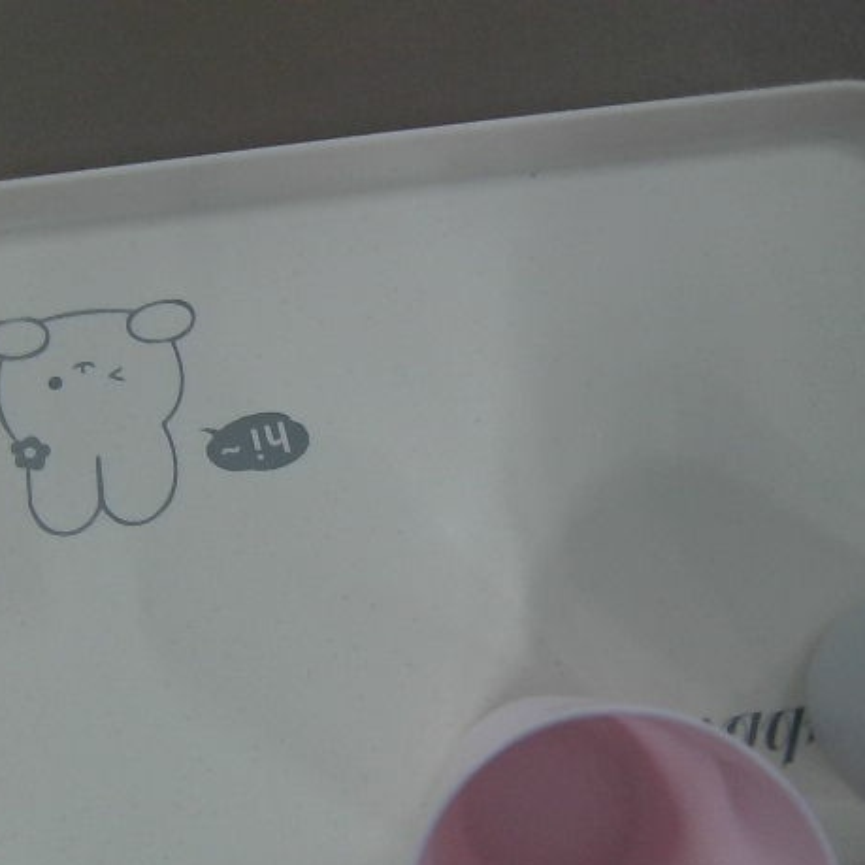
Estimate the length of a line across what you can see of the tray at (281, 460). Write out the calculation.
True size: about 18.8 cm
Edges: (429, 130), (429, 815)
Apparent size = 815 - 130 = 685 px
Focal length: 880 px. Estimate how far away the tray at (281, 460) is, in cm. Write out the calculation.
Depth = focal length * true size / apparent size = 880 * 18.8 / 685 = 24.2 cm
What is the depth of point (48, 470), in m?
0.24
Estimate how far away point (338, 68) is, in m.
0.26
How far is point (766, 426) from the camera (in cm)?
24.2
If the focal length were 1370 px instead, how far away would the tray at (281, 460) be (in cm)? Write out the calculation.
Depth = focal length * true size / apparent size = 1370 * 18.8 / 685 = 37.6 cm
